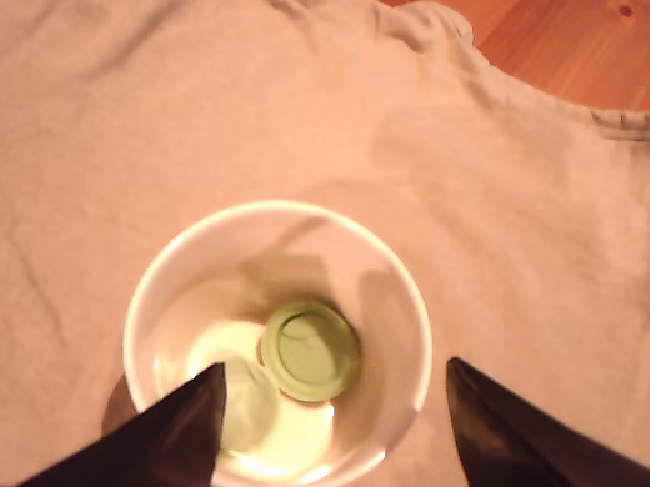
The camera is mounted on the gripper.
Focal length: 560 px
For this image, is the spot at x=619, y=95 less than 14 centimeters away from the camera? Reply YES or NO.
NO
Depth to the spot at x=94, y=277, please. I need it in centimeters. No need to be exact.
approx. 23 centimeters
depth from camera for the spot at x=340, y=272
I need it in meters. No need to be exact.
approx. 0.18 meters
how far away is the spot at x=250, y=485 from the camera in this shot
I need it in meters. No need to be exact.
approx. 0.13 meters
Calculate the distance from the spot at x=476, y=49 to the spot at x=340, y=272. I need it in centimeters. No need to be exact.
approx. 19 centimeters
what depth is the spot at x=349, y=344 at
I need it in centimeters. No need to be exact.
approx. 21 centimeters
